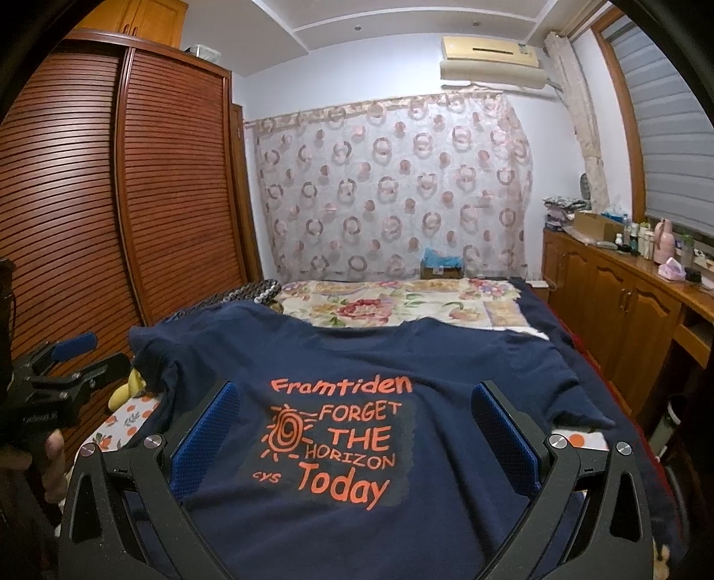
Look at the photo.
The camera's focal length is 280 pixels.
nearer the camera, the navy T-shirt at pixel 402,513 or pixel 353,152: navy T-shirt at pixel 402,513
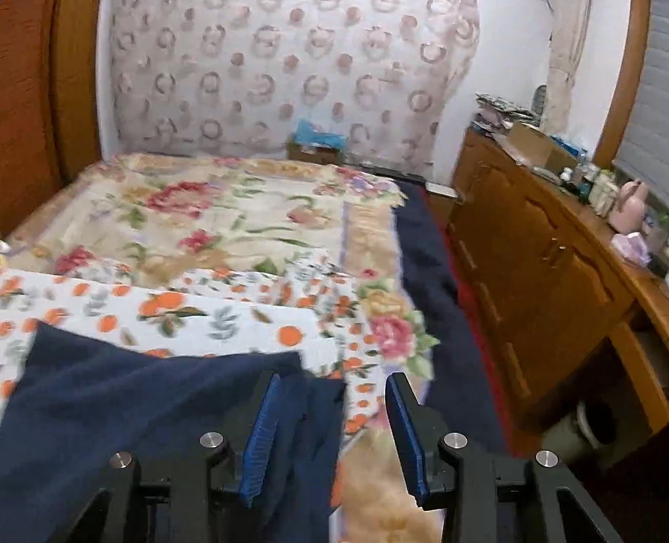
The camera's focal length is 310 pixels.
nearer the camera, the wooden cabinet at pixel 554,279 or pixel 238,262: pixel 238,262
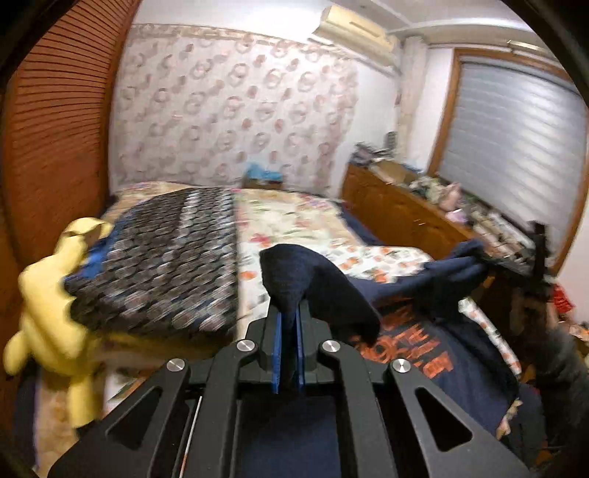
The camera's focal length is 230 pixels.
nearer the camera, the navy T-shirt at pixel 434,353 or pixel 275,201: navy T-shirt at pixel 434,353
